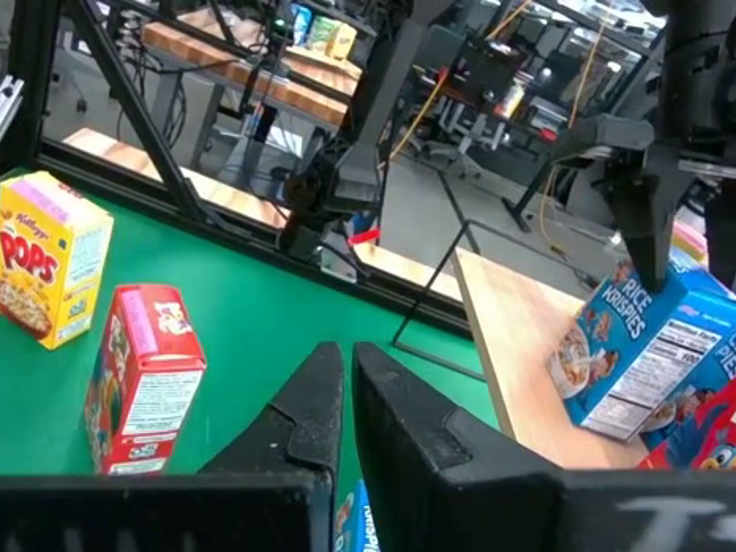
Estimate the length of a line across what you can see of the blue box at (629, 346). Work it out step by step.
True span ≈ 13.0 cm
Edge pixels: (567, 412), (704, 269)
Span in pixels = √((704 − 567)² + (412 − 269)²) = 198 px
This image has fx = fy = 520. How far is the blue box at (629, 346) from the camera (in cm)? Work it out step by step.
Depth = focal length × true span / span in pixels = 520 × 13.0 / 198 = 34.1 cm
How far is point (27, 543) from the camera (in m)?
0.04
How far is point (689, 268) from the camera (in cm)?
33.4
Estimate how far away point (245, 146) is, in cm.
297.1
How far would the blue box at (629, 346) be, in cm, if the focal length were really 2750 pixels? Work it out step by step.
Depth = focal length × true span / span in pixels = 2750 × 13.0 / 198 = 180.6 cm
